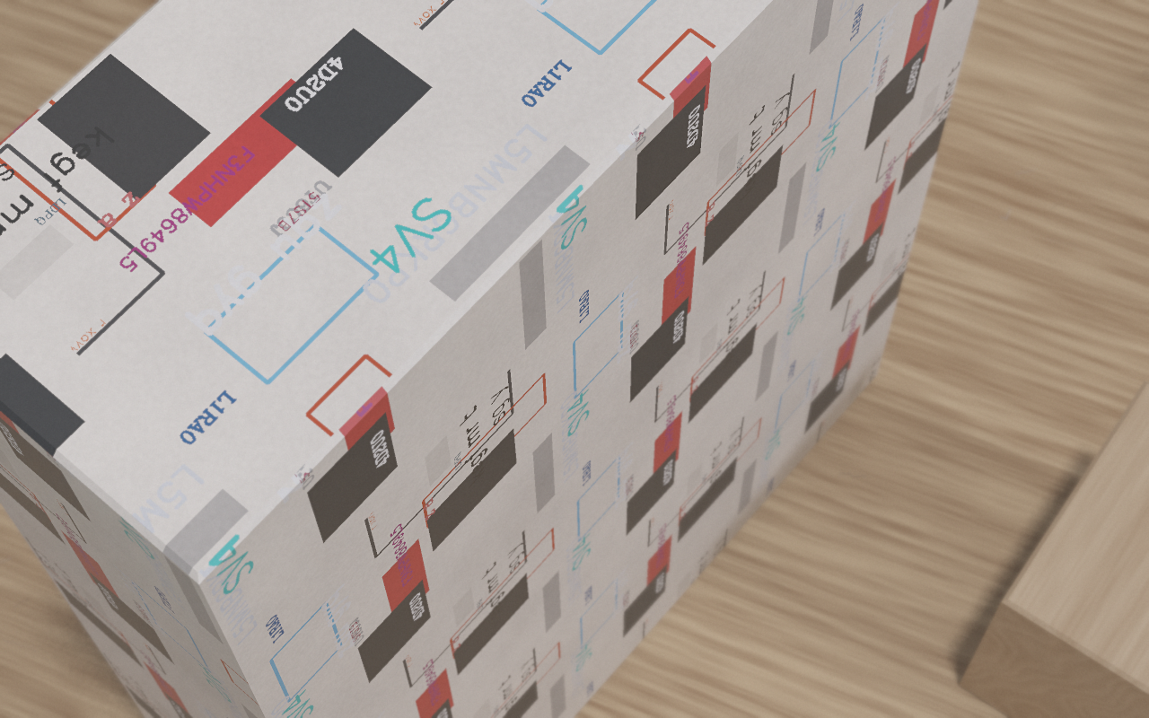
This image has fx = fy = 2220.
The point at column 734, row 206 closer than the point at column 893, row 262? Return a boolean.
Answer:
true
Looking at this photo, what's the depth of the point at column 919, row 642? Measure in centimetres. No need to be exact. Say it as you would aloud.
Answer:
forty-six centimetres
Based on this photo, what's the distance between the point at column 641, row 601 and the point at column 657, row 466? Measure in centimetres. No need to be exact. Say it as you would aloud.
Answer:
seven centimetres
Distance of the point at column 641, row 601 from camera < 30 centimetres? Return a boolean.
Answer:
false
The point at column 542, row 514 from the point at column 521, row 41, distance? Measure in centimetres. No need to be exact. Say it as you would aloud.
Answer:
nine centimetres
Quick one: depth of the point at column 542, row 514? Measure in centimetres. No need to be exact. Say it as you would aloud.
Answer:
thirty-four centimetres
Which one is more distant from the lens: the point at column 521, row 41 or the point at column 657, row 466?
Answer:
the point at column 657, row 466
